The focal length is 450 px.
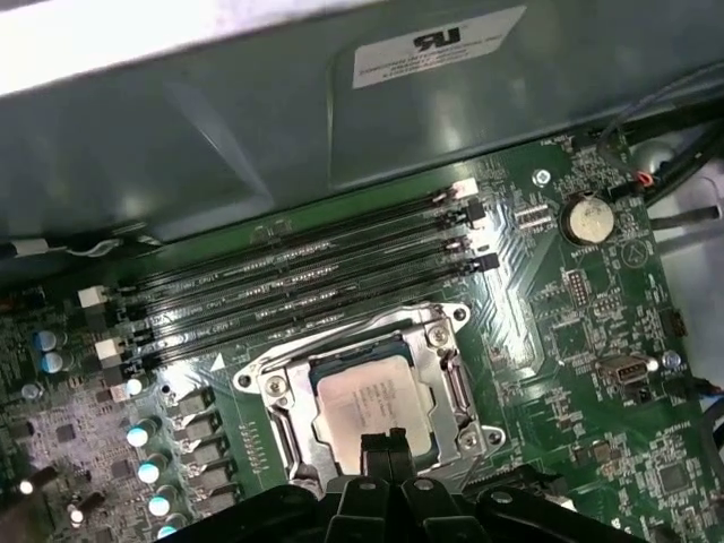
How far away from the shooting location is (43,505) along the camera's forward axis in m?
0.18

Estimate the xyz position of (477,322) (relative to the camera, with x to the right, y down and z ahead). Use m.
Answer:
(0.051, 0.020, 0.194)

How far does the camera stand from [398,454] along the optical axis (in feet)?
0.45

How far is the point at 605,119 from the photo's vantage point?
0.19 meters

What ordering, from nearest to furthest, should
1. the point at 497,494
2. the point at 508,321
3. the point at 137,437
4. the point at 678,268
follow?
the point at 497,494 < the point at 137,437 < the point at 508,321 < the point at 678,268

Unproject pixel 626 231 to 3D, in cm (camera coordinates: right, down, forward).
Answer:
(11.9, -2.0, 20.0)

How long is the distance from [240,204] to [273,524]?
0.353 feet

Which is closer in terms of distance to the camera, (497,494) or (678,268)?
(497,494)

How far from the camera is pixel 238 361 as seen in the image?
0.19 m

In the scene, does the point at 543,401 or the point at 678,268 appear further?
the point at 678,268

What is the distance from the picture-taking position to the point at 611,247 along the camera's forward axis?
19.9 centimetres

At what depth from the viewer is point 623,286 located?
0.654 feet

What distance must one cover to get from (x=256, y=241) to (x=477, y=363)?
0.11m

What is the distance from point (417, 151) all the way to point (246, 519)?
125 millimetres

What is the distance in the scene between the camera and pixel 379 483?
109mm

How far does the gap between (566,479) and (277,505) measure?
0.15 meters

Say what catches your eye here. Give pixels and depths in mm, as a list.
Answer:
- cpu cover (341, 345): 185 mm

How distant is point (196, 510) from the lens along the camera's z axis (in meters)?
0.18
